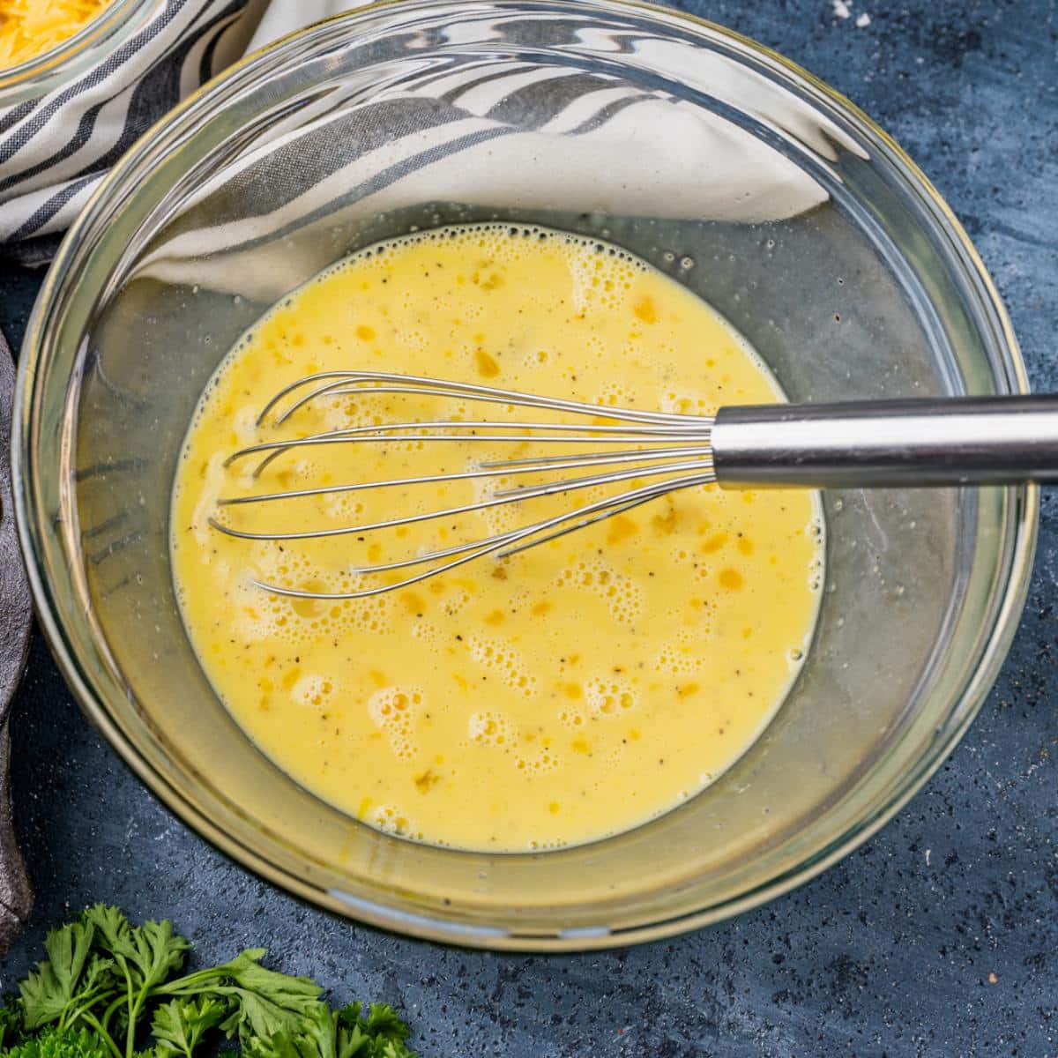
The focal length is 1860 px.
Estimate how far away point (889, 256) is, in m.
0.494
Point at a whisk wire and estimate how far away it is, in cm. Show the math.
Location: (633, 465)
Opposite edges: (227, 465), (709, 456)
Size in pixels = √((709 − 227)² + (465 − 456)²) = 482 px
Real size ≈ 12.5 cm
Depth = focal length × real size / size in pixels = 1860 × 12.5 / 482 = 48.2 cm
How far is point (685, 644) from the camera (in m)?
0.501
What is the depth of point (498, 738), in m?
0.496
